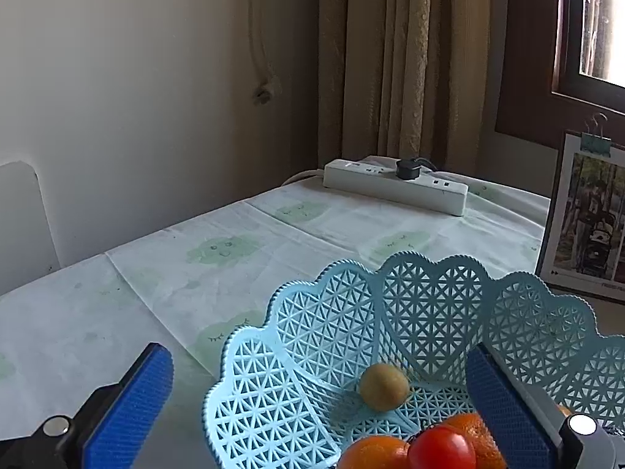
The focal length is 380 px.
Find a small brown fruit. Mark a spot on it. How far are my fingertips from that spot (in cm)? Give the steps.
Where the fingertips would meet: at (315, 341), depth ≈ 13.1 cm
Small brown fruit: at (384, 386), depth ≈ 17.5 cm
Forward = object depth − fingertip depth = 17.5 − 13.1 = 4.4 cm
Right of the fingertips ≈ 3.4 cm
Down from the fingertips ≈ 3.6 cm
Total distance = √(forward² + right² + down²) = √(4.4² + 3.4² + 3.6²) = 6.6 cm
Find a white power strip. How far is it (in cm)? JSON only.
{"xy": [390, 178], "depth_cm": 45.6}
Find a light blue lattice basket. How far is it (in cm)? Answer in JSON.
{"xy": [431, 288], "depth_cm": 22.6}
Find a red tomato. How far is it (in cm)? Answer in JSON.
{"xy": [442, 458], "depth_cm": 11.2}
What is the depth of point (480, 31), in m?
0.597
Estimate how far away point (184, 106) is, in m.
0.622
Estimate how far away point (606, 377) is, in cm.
15.1
